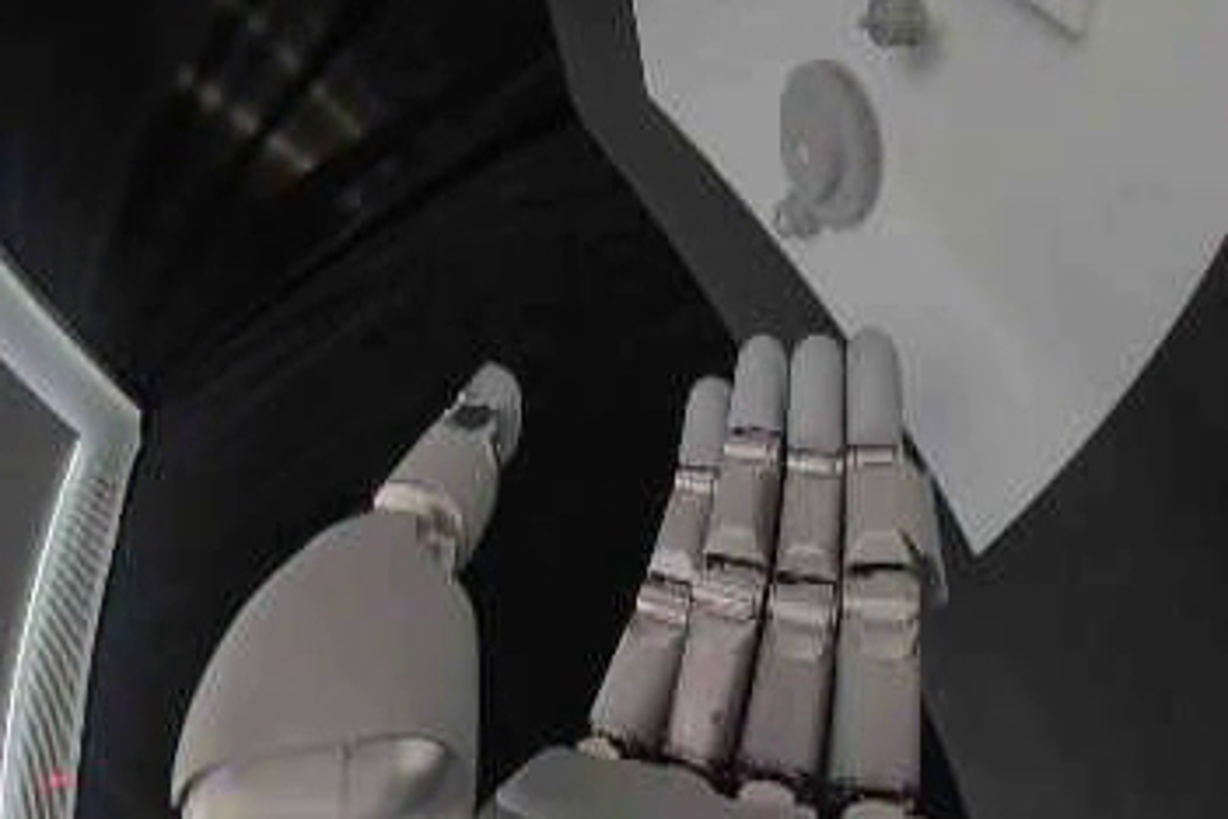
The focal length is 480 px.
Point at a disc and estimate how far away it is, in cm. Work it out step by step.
Location: (830, 145)
Edge pixels: (825, 228), (835, 60)
Span in pixels = sqrt((835 - 825)^2 + (228 - 60)^2) = 168 px
True span ≈ 5.9 cm
Distance from the camera = focal length * true span / span in pixels = 480 * 5.9 / 168 = 16.9 cm
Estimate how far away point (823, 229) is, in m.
0.208
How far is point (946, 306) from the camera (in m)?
0.147
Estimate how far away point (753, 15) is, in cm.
18.0
